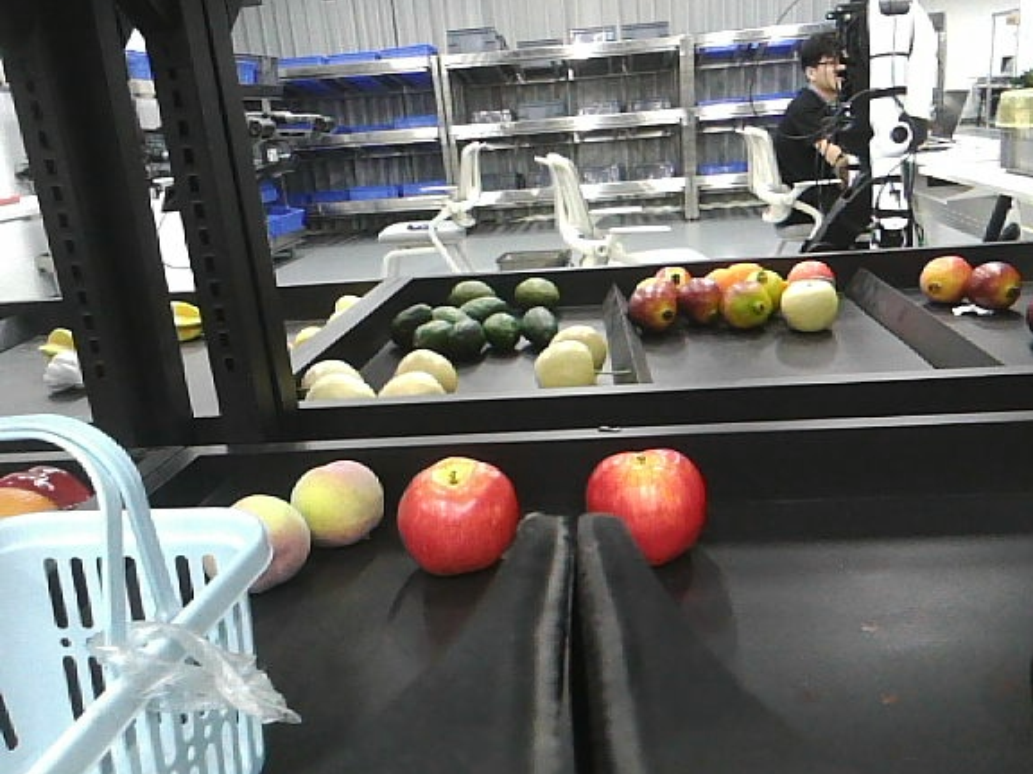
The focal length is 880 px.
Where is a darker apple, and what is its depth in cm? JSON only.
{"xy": [994, 280], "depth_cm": 134.6}
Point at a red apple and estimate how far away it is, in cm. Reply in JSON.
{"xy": [651, 486], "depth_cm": 69.6}
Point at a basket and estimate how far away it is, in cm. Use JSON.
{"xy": [90, 746], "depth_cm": 33.9}
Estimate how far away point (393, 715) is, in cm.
7.1
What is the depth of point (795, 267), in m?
1.500
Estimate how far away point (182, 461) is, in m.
0.843
